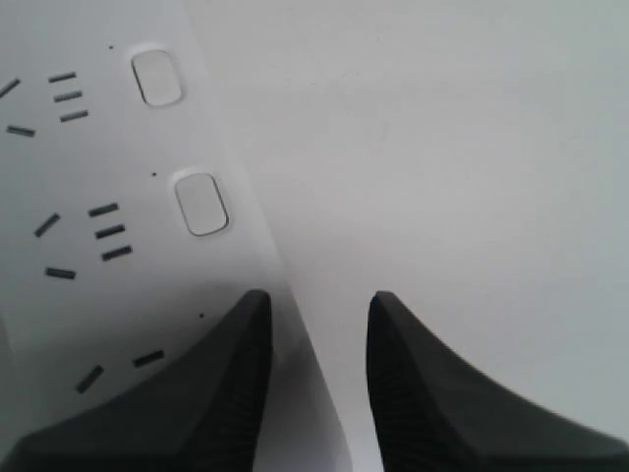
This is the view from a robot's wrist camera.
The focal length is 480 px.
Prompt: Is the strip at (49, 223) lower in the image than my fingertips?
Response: no

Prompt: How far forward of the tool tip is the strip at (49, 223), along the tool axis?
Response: ~18 mm

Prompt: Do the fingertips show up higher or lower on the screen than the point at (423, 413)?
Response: higher

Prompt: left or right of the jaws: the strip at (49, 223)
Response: left

